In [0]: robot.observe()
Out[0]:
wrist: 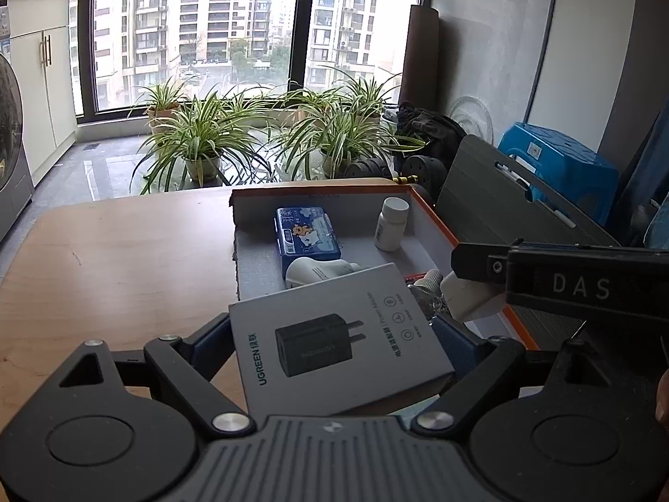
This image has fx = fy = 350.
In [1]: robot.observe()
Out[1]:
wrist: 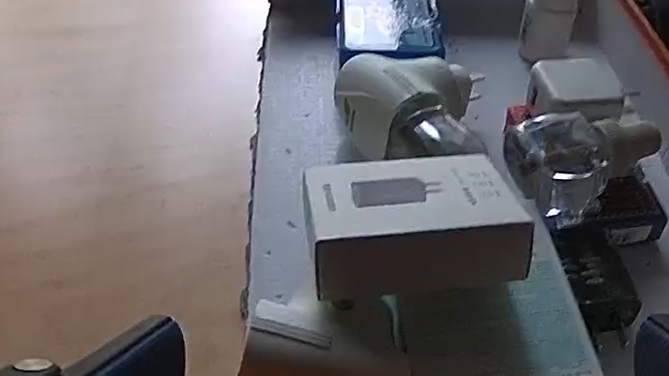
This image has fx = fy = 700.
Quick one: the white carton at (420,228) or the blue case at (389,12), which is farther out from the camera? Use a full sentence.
Out of the blue case at (389,12) and the white carton at (420,228), the one further from the camera is the blue case.
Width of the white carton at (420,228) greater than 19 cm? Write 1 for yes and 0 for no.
0
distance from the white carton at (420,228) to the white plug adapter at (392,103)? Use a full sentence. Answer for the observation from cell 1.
The segment joining the white carton at (420,228) and the white plug adapter at (392,103) has a length of 9.5 cm.
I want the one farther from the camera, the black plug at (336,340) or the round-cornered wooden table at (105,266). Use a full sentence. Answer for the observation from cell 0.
For the black plug at (336,340) versus the round-cornered wooden table at (105,266), the deeper object is the round-cornered wooden table.
